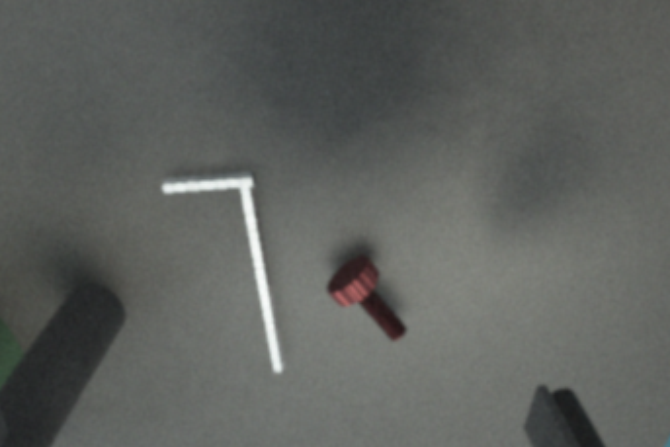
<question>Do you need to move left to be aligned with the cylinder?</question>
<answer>Yes.</answer>
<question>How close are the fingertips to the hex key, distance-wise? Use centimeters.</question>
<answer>6.2 cm.</answer>
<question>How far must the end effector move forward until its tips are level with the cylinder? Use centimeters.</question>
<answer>3.2 cm.</answer>
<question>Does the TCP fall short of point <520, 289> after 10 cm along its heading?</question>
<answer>No.</answer>
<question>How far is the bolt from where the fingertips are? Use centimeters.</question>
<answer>5.3 cm.</answer>
